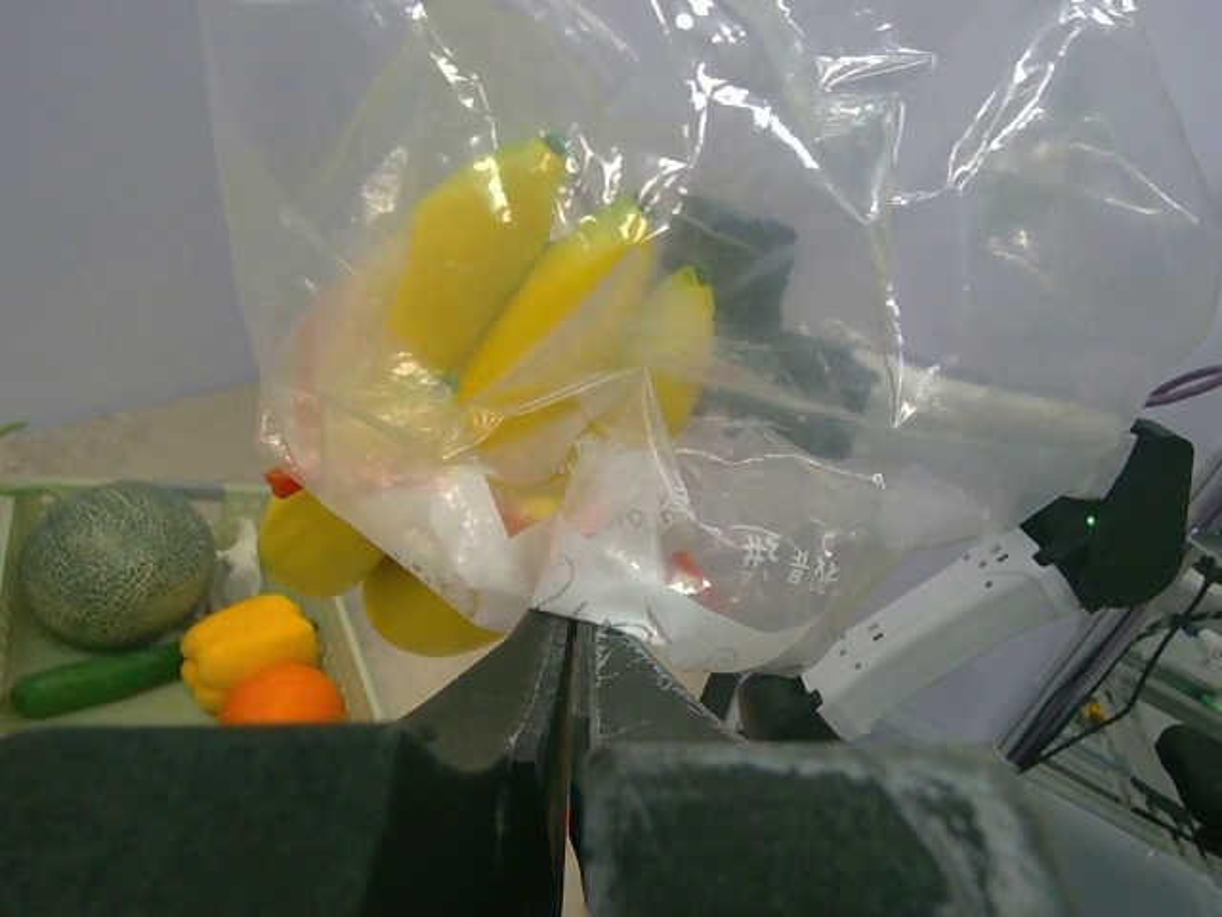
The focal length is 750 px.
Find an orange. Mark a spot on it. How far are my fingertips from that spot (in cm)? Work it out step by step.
Where the fingertips would meet: at (579, 590), depth ≈ 14.8 cm
Orange: at (279, 694), depth ≈ 48.4 cm
Ahead = object depth - fingertip depth = 48.4 - 14.8 = 33.6 cm
Right of the fingertips ≈ -21.6 cm
Down from the fingertips ≈ 12.5 cm
Distance = √(ahead² + right² + down²) = √(33.6² + (-21.6)² + 12.5²) = 41.9 cm
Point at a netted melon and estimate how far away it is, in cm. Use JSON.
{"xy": [115, 558], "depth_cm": 48.7}
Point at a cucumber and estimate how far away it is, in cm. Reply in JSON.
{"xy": [96, 677], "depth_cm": 49.2}
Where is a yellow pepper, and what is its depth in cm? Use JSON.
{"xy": [239, 640], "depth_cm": 51.8}
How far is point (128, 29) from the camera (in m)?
0.656
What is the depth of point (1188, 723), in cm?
116.8
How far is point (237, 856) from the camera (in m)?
0.030
